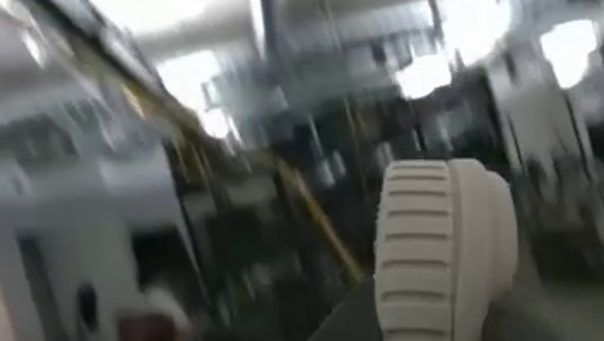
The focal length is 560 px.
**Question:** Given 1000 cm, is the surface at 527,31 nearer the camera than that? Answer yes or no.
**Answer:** Yes

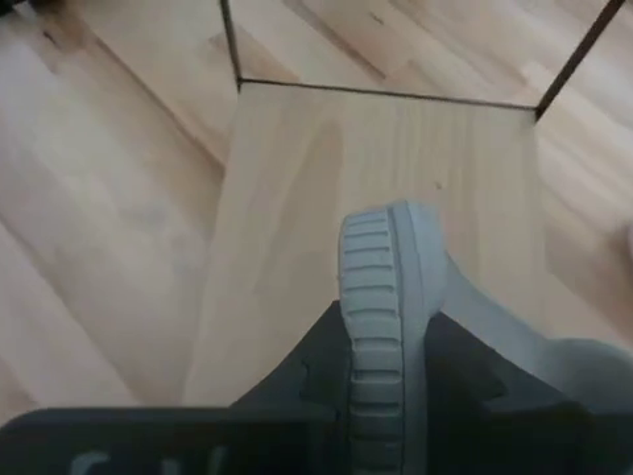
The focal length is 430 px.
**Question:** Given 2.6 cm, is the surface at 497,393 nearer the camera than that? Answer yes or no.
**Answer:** No

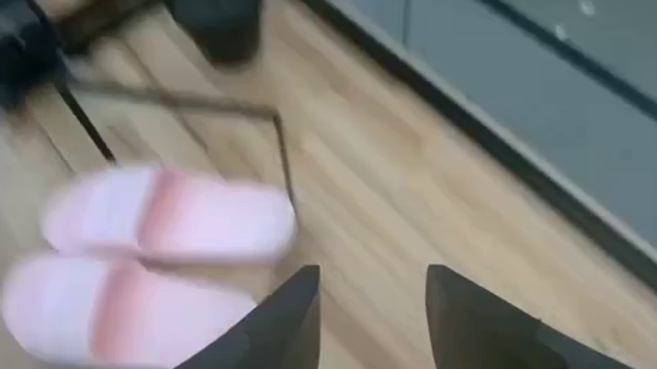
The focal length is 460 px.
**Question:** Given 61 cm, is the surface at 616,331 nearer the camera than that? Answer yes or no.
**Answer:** Yes

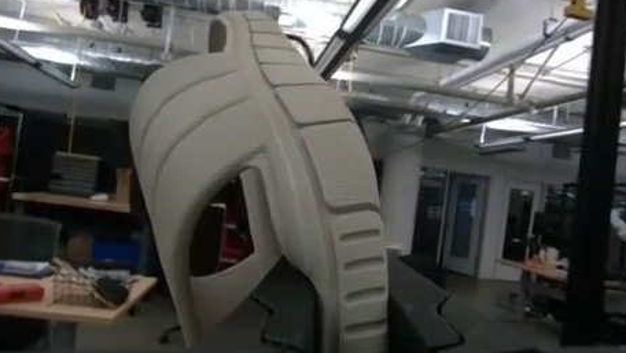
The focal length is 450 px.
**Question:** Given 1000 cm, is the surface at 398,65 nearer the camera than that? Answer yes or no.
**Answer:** Yes

